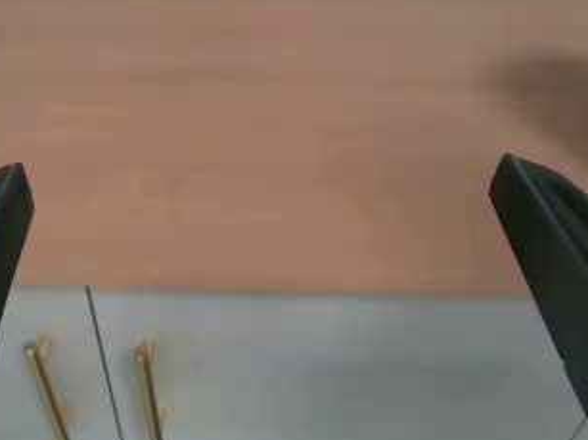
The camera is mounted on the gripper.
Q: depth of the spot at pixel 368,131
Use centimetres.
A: 53.2 cm, roughly.
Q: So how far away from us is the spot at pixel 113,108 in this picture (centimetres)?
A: Its depth is about 53.2 cm.
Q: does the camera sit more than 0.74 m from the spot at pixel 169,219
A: no
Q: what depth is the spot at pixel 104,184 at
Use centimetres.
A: The spot at pixel 104,184 sits about 45.1 cm away.
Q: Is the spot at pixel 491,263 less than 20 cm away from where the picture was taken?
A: no
